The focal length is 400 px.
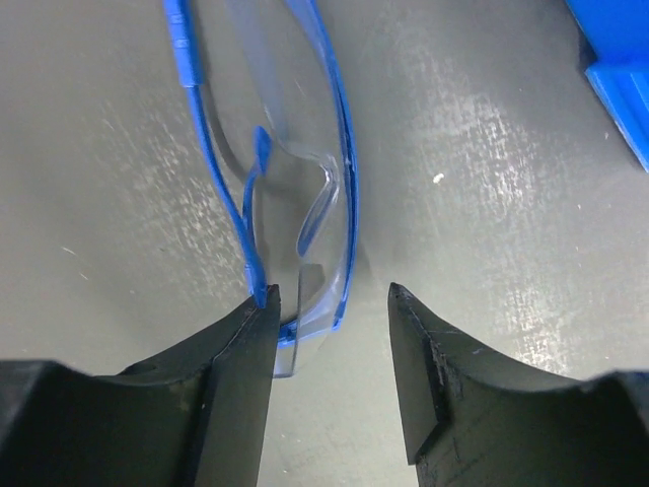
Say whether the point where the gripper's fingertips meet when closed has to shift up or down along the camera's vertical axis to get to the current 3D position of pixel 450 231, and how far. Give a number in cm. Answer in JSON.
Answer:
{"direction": "up", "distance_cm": 2.4}

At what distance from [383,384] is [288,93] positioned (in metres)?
0.138

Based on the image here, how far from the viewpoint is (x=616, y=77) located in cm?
12.3

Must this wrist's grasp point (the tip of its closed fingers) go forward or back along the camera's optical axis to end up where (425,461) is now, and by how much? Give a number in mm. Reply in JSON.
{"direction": "back", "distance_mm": 57}

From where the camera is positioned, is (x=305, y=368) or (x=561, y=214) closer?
(x=561, y=214)

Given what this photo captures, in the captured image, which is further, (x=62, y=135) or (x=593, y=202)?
(x=593, y=202)

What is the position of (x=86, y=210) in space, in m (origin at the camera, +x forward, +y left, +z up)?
(0.145, 0.090, 0.012)

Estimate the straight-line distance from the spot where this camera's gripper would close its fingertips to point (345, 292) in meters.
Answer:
0.019

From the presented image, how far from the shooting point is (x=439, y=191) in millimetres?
150

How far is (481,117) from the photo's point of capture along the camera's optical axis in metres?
0.138

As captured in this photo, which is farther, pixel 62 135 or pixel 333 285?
pixel 333 285

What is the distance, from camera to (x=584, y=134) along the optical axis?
0.143 meters

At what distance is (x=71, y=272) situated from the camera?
0.156m

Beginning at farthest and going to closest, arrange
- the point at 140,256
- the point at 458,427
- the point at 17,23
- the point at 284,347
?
the point at 284,347, the point at 140,256, the point at 17,23, the point at 458,427

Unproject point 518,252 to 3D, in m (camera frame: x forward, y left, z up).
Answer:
(0.163, -0.078, -0.003)

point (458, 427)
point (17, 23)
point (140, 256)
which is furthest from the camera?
point (140, 256)

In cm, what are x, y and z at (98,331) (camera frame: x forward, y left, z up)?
(16.9, 9.9, -3.7)

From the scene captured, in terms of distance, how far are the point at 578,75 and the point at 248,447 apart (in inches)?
6.13

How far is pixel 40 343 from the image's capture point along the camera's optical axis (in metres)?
0.171

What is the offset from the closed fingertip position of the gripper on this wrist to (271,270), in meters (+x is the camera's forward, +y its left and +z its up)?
(0.011, 0.024, 0.009)

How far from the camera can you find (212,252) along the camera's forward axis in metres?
0.156

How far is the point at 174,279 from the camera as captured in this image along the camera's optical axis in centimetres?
16.0

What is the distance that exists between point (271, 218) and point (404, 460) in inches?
6.27

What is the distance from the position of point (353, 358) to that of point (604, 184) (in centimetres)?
12.7

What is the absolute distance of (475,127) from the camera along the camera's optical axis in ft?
0.459

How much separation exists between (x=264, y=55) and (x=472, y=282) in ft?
0.394

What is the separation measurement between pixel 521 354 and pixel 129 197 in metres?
0.185
